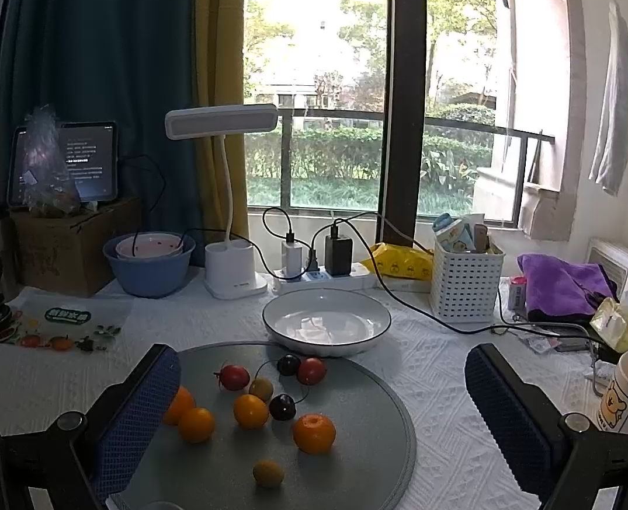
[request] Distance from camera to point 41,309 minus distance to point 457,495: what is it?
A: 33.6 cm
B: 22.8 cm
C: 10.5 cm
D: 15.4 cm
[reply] B
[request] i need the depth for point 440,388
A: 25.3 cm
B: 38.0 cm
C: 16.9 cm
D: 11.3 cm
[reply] B
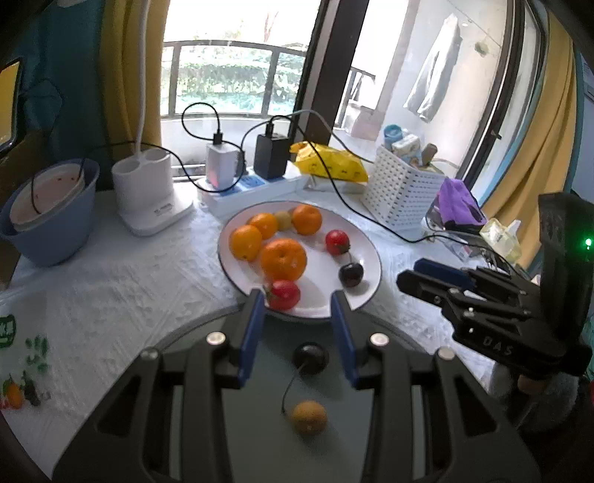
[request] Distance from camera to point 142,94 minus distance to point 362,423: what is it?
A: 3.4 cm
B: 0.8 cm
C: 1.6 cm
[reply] A
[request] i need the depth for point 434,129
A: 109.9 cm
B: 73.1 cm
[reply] A
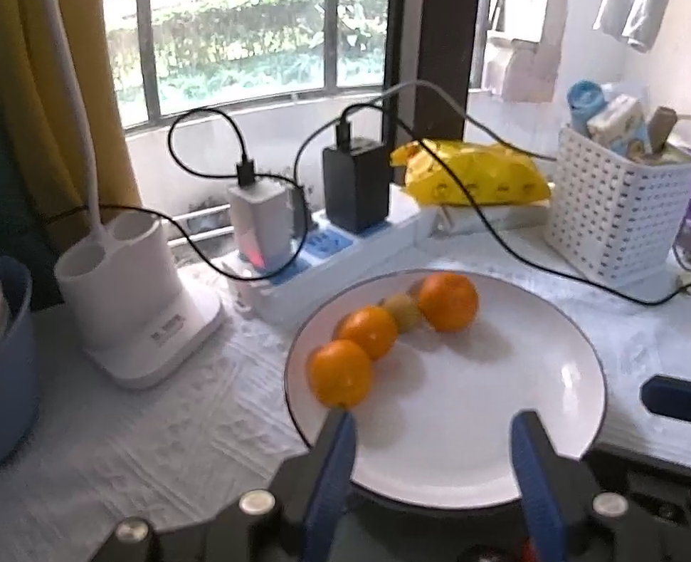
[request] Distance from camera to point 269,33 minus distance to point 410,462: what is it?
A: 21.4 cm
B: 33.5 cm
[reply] A
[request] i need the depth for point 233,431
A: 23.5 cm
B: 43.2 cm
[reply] A
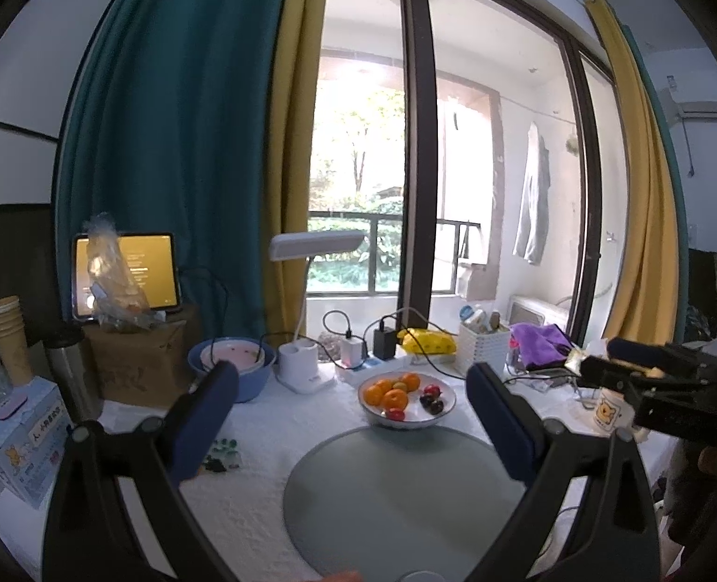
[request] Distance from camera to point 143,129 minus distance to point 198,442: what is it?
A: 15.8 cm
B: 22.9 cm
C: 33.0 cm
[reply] C
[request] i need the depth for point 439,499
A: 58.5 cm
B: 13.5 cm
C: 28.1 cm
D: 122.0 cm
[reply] C
